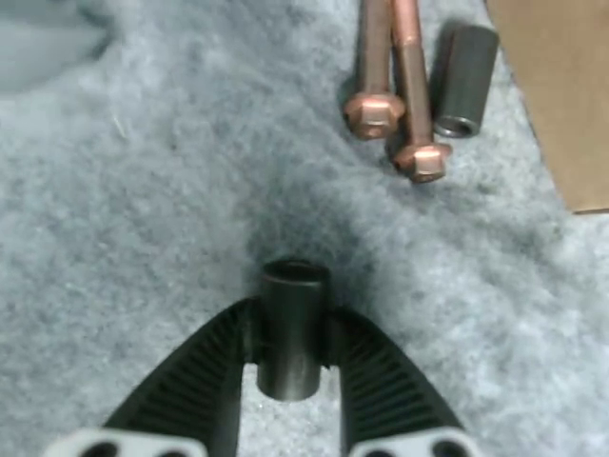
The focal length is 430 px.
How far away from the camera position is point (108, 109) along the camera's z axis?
136mm

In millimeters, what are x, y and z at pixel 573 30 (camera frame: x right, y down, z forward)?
(76, -59, 127)

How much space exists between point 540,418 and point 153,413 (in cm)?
14.5

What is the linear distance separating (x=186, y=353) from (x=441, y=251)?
0.098m

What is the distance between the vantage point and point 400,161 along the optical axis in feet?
0.504

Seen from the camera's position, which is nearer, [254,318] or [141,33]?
[254,318]

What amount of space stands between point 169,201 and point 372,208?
69 mm

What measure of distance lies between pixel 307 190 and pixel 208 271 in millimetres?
43

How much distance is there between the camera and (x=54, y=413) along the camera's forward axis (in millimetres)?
126

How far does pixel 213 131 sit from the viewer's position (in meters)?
0.143

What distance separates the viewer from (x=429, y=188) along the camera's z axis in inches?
6.24

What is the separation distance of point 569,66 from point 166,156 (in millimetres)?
130

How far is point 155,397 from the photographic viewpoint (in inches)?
3.28

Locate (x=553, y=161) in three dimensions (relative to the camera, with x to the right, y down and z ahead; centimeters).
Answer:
(8.5, -2.4, 15.5)

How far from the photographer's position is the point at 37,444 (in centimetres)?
12.5

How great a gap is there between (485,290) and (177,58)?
136 mm

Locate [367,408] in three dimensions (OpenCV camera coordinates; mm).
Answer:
(10, 36, 87)

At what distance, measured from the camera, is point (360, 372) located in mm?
97

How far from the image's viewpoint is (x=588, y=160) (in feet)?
0.463

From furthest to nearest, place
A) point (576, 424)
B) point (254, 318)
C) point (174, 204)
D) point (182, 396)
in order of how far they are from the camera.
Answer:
1. point (576, 424)
2. point (174, 204)
3. point (254, 318)
4. point (182, 396)

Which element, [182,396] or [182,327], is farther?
[182,327]

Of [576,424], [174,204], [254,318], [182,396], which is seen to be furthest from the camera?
[576,424]

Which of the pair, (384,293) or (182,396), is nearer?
(182,396)
